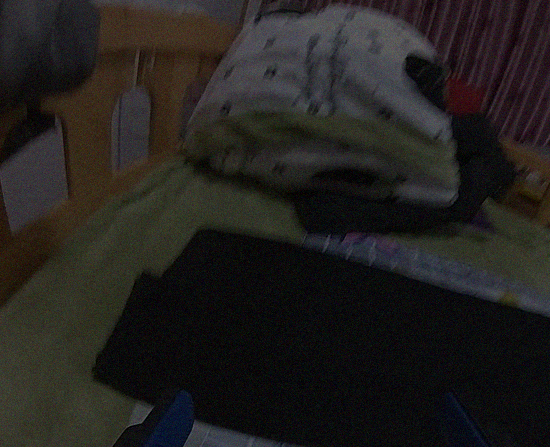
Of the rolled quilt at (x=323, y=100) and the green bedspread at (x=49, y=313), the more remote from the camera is the rolled quilt.
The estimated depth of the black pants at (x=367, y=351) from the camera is 35.6cm.
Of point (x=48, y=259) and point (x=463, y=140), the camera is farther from point (x=463, y=140).
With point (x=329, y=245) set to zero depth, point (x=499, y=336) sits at -17.2cm.
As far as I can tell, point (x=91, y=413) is 24.5cm from the camera.
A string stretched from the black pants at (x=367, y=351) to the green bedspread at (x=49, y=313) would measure 39.3cm.
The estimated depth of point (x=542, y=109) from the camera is 183.0cm.
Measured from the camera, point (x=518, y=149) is 90.4cm away.
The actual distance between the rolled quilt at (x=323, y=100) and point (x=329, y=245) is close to 29.4cm.
